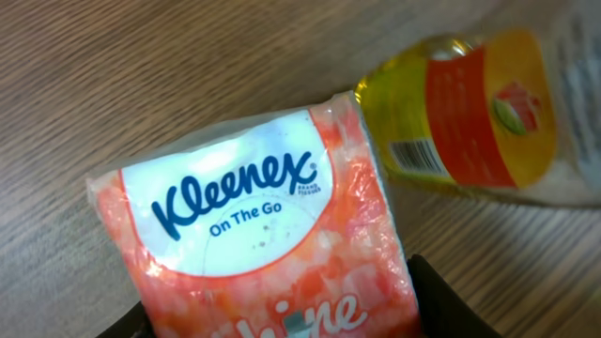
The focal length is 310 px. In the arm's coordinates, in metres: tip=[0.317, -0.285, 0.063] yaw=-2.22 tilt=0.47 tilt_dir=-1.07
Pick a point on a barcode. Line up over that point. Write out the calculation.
Barcode: pixel (416, 154)
Where the gripper would land: (298, 277)
Gap right in the picture ≈ 0.050 m
Gap up in the picture ≈ 0.039 m
Picture right, in the arm's axes = (cos(yaw), sin(yaw)) = (cos(-2.22), sin(-2.22)) = (-0.605, -0.797)
Picture up, in the arm's axes = (-sin(yaw), cos(yaw)) = (0.797, -0.605)
Move = gap right * picture right + gap up * picture up = 0.050 * (-0.605, -0.797) + 0.039 * (0.797, -0.605) = (0.001, -0.063) m
New position = tip + move = (0.317, -0.285) + (0.001, -0.063) = (0.318, -0.348) m
Distance to move = sqrt(0.001^2 + (-0.063)^2) = 0.063 m
Lined up to begin with (within 0.02 m)? 0.063 >= 0.02, so no
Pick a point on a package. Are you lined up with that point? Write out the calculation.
Package: pixel (247, 216)
Where the gripper would land: (298, 277)
Gap right in the picture ≈ -0.016 m
Gap up in the picture ≈ 0.027 m
Picture right, in the arm's axes = (cos(yaw), sin(yaw)) = (cos(-2.22), sin(-2.22)) = (-0.605, -0.797)
Picture up, in the arm's axes = (-sin(yaw), cos(yaw)) = (0.797, -0.605)
Move = gap right * picture right + gap up * picture up = -0.016 * (-0.605, -0.797) + 0.027 * (0.797, -0.605) = (0.031, -0.004) m
New position = tip + move = (0.317, -0.285) + (0.031, -0.004) = (0.348, -0.289) m
Distance to move = sqrt(0.031^2 + (-0.004)^2) = 0.031 m
Lined up (within 0.02 m)? 0.031 >= 0.02, so no
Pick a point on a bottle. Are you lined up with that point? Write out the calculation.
Bottle: pixel (481, 103)
Where the gripper would land: (298, 277)
Gap right in the picture ≈ 0.046 m
Gap up in the picture ≈ 0.052 m
Picture right, in the arm's axes = (cos(yaw), sin(yaw)) = (cos(-2.22), sin(-2.22)) = (-0.605, -0.797)
Picture up, in the arm's axes = (-sin(yaw), cos(yaw)) = (0.797, -0.605)
Move = gap right * picture right + gap up * picture up = 0.046 * (-0.605, -0.797) + 0.052 * (0.797, -0.605) = (0.014, -0.068) m
New position = tip + move = (0.317, -0.285) + (0.014, -0.068) = (0.331, -0.353) m
Distance to move = sqrt(0.014^2 + (-0.068)^2) = 0.069 m
Lined up (within 0.02 m)? 0.069 >= 0.02, so no
